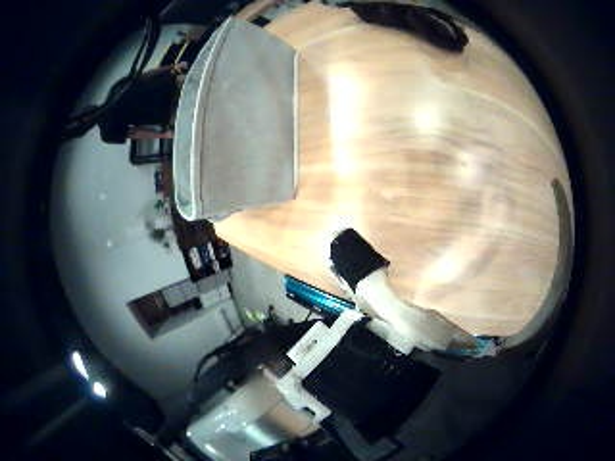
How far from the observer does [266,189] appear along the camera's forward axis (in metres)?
0.188

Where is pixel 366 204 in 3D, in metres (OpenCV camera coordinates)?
(0.075, -0.028, 0.178)

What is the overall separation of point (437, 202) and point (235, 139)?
9.31 inches

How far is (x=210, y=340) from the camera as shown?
2.394 meters

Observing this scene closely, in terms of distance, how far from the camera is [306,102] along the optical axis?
0.187 metres

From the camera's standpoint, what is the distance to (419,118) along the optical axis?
0.110m

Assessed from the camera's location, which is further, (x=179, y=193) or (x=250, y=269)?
(x=250, y=269)

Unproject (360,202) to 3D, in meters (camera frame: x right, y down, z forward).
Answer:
(0.068, -0.031, 0.182)

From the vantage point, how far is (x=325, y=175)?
0.202m

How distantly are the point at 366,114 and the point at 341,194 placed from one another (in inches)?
4.44

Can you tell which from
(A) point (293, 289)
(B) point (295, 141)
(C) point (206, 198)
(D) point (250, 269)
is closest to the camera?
(C) point (206, 198)

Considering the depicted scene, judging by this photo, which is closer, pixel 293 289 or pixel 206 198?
pixel 206 198

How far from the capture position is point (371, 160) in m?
0.159

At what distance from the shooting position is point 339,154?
0.599 feet

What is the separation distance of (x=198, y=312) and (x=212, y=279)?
1016 mm

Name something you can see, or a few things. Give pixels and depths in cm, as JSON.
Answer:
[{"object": "wooden table", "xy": [433, 173], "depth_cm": 12.0}]

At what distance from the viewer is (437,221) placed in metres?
0.129

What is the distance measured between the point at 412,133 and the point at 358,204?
0.362ft
